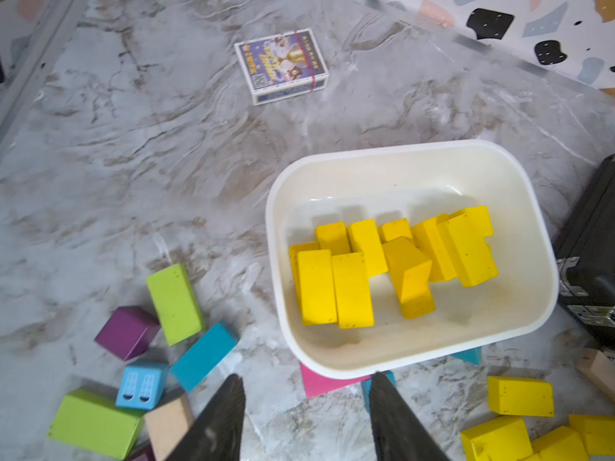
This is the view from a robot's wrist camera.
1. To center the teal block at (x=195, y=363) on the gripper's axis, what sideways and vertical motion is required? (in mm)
Left by 89 mm, then down by 86 mm.
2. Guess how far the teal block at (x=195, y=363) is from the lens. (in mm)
~205 mm.
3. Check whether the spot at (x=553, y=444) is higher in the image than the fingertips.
No.
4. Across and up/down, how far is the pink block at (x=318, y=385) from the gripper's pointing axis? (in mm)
Right by 9 mm, then down by 120 mm.
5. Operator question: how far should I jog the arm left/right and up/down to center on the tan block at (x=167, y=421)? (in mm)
Left by 111 mm, then down by 124 mm.
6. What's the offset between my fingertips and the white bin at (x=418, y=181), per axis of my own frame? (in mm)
Right by 118 mm, then up by 16 mm, then forward by 210 mm.
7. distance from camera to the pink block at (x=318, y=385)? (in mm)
~226 mm.
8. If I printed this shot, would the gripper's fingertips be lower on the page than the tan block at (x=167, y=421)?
No.
